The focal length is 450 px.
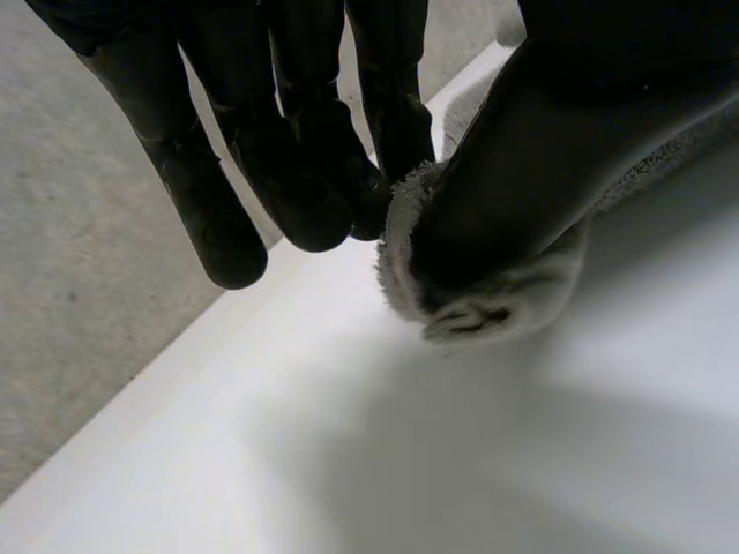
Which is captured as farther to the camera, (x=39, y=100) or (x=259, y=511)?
(x=39, y=100)

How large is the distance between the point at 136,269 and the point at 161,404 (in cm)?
18.6

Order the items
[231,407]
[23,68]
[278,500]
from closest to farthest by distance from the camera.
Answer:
[278,500], [231,407], [23,68]

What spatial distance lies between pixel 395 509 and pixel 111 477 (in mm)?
247

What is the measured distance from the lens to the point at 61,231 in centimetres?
43.8

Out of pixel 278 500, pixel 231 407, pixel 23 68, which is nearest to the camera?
pixel 278 500

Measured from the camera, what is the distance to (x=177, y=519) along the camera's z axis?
20.4 centimetres

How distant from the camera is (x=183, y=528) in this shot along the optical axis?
196 mm

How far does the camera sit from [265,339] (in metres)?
0.320

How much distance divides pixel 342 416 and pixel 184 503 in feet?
0.303

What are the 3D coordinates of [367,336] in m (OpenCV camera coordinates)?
(-0.001, 0.028, 0.233)

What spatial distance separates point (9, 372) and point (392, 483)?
0.434 m

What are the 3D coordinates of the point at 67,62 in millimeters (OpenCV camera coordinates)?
(-299, -215, 443)

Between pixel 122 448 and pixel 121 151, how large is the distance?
305 millimetres

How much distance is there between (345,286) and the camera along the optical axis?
30.4 centimetres

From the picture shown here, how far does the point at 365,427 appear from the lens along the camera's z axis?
0.174 meters

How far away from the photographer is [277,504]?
170 millimetres

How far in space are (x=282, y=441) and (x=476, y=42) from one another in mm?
778

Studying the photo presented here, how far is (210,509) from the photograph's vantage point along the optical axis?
19.5 cm

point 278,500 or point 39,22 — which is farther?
point 39,22

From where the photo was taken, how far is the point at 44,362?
16.88 inches

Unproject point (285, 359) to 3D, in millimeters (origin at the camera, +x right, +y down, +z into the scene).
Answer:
(-51, 47, 273)

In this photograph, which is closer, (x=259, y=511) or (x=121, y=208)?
(x=259, y=511)
